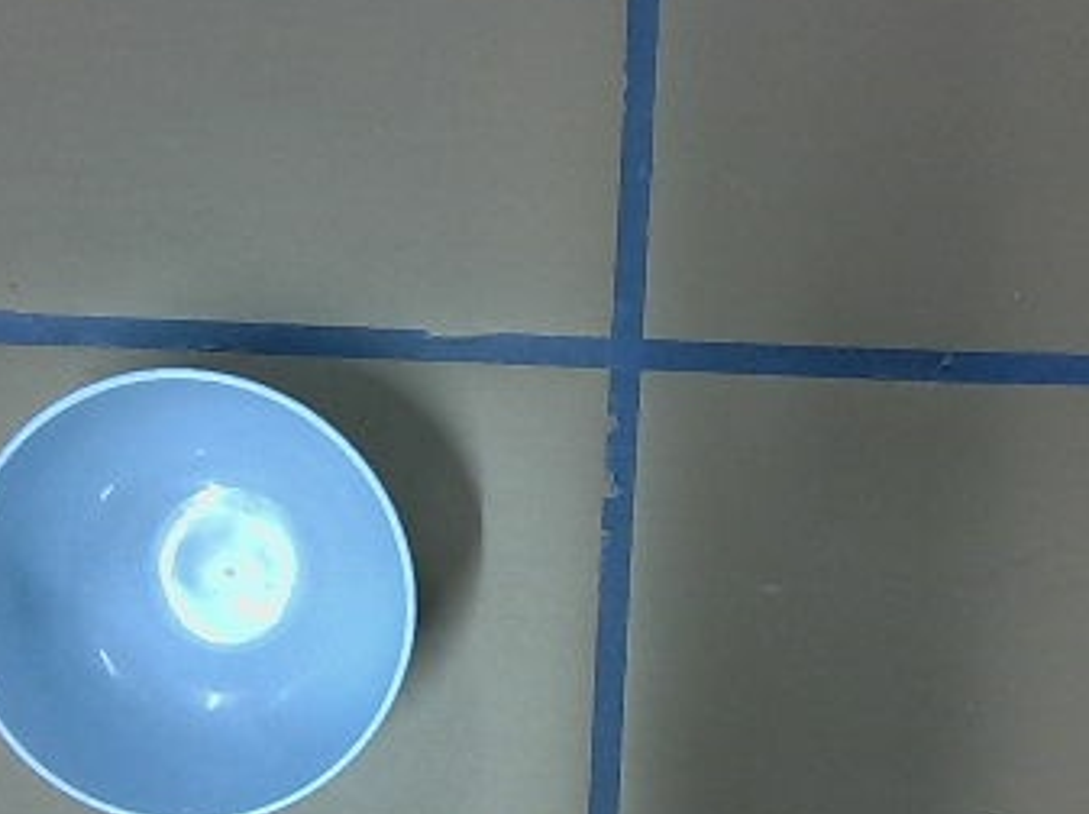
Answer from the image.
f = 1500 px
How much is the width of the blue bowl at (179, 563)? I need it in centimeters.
13.7
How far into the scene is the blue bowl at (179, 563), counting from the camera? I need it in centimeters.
48.8
